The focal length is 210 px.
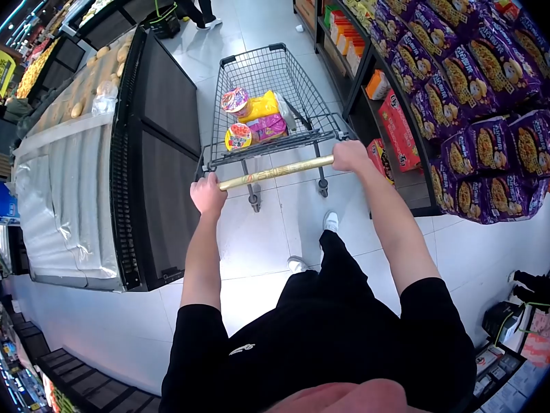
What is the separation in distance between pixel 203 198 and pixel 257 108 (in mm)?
602

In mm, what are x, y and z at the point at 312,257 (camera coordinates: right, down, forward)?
(266, 357, 1433)

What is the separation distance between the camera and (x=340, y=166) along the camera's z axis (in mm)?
516

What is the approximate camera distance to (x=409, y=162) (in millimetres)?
813

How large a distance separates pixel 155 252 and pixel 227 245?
0.738 metres

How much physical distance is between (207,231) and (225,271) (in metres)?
1.074

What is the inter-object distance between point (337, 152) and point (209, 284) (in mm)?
435

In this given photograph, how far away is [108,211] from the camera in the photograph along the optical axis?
2.185 feet

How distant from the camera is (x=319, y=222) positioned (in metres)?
1.462

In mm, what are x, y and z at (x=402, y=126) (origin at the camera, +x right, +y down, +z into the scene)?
(578, -358, 774)

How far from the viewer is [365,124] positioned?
1.172 meters

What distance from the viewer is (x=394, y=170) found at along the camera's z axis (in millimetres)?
915

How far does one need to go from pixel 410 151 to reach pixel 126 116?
51.51 inches

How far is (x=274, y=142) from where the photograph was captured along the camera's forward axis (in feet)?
2.209

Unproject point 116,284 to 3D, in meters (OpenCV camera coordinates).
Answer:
(-0.631, 0.314, 0.625)

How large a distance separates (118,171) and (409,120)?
46.25 inches

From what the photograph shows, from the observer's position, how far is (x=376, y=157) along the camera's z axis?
1097 mm

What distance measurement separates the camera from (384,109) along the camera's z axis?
87.6 centimetres
